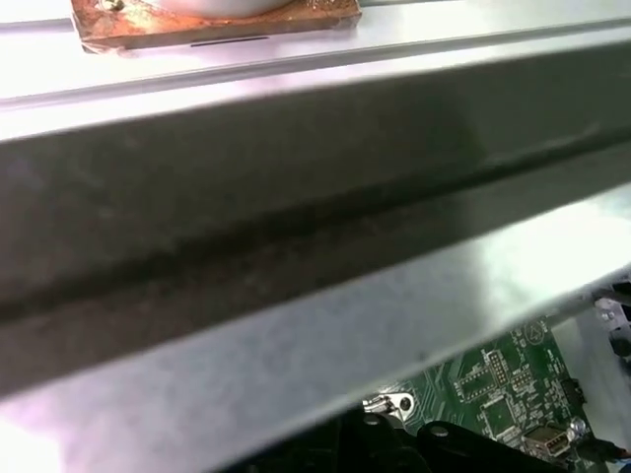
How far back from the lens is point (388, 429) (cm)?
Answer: 10.6 cm
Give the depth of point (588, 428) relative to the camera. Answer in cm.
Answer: 20.1 cm
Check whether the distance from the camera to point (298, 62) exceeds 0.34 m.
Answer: no
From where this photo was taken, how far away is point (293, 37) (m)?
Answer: 0.229 m
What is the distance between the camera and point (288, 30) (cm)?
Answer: 22.7 cm
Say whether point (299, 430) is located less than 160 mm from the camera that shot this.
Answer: yes
